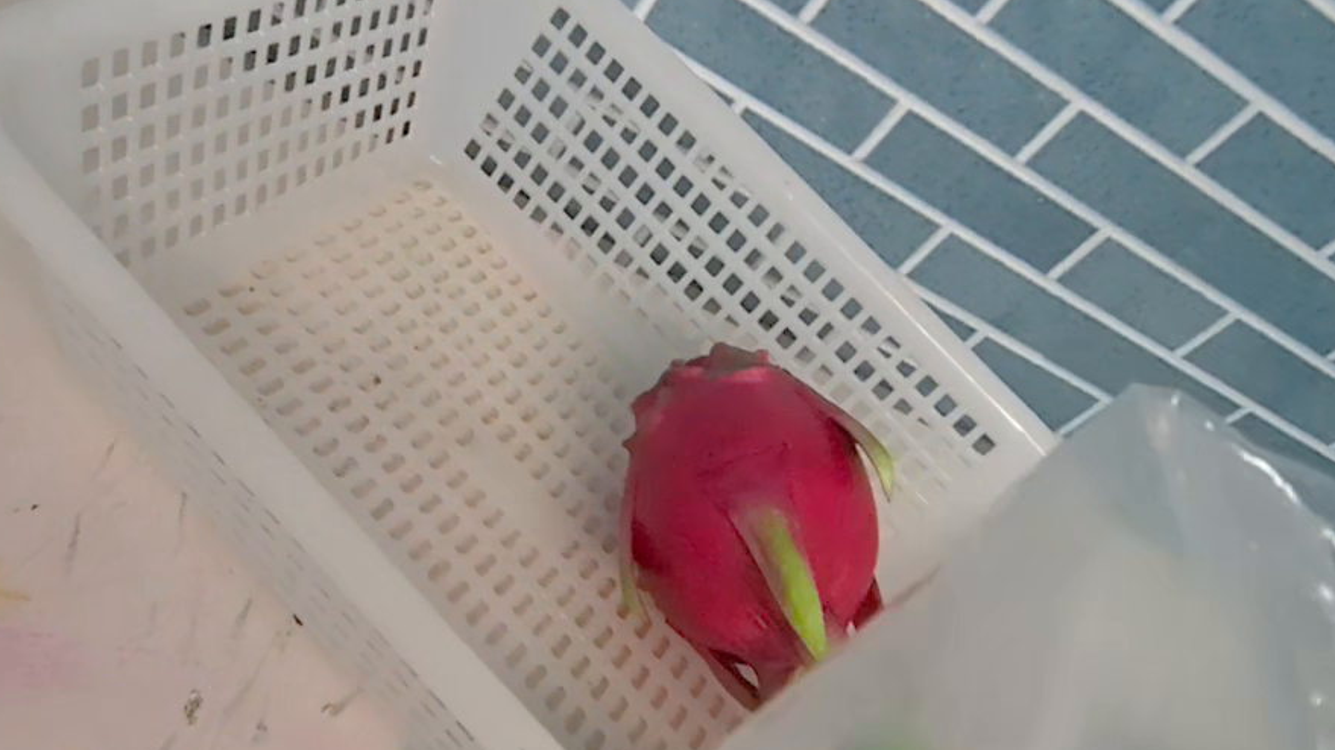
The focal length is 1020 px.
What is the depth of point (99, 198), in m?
0.334
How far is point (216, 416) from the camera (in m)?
0.250
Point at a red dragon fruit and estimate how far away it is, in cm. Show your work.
Pixel: (752, 510)
Endpoints: (668, 620), (834, 405)
Size in the image = √((834 − 668)² + (620 − 405)²) = 272 px
Physical size ≈ 9.2 cm
Depth = focal length × physical size / size in the image = 1020 × 9.2 / 272 = 34.5 cm
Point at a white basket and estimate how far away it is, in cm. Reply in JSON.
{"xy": [388, 207], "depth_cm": 43.3}
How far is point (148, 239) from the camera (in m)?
0.359
